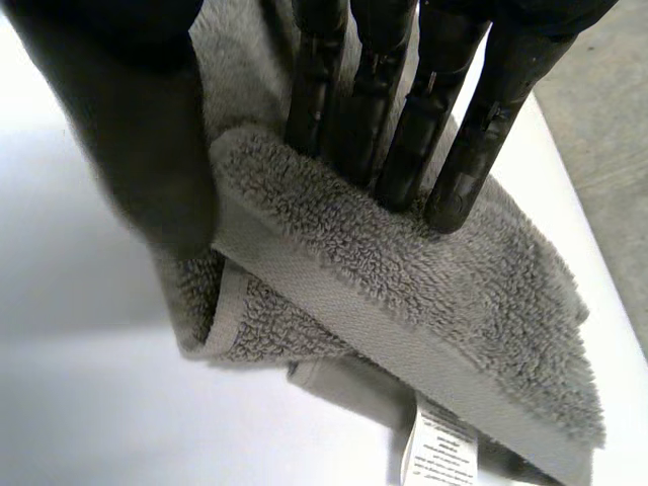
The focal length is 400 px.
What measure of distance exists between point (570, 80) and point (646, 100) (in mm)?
118

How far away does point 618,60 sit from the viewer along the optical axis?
2.030 feet

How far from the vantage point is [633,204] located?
1.920 feet

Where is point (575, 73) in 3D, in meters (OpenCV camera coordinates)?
(0.427, -0.278, 0.661)

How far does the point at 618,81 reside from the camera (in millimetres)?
616

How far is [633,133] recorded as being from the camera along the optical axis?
23.40 inches

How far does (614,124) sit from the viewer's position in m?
0.613

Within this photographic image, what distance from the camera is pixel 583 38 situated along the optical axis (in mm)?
658

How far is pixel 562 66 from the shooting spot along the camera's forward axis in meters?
0.677

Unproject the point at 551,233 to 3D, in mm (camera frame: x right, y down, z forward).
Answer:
(308, -8, 528)

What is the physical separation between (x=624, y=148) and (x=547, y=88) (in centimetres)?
16.9

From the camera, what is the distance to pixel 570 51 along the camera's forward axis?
67.0 centimetres

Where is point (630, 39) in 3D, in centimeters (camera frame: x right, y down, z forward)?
(47.8, -30.8, 61.0)

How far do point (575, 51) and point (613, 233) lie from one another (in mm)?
315

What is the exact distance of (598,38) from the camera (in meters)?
0.641
